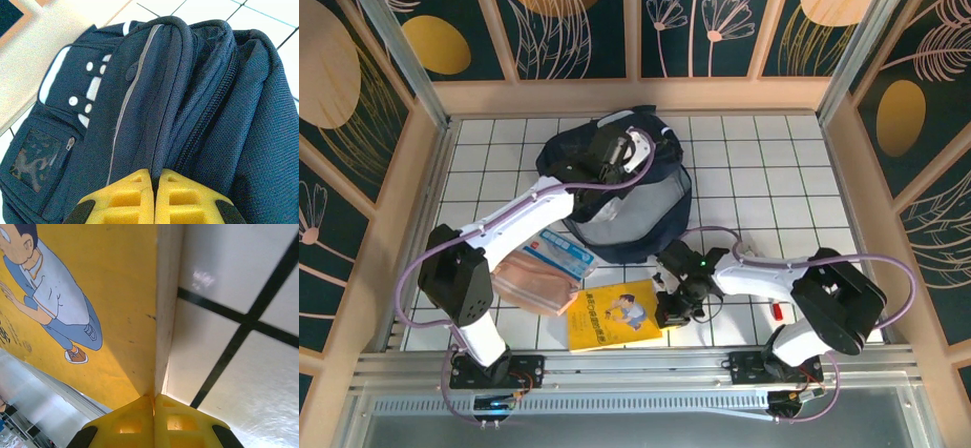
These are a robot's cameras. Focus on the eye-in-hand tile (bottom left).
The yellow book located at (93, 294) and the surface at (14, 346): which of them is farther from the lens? It would be the surface at (14, 346).
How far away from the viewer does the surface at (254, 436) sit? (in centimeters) It's about 8.7cm away.
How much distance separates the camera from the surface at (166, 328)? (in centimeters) Its depth is about 7.0cm.
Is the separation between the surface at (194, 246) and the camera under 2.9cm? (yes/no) No
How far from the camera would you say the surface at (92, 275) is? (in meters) It's roughly 0.063m from the lens.
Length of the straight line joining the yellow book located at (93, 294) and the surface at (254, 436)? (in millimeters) That's roughly 97mm.
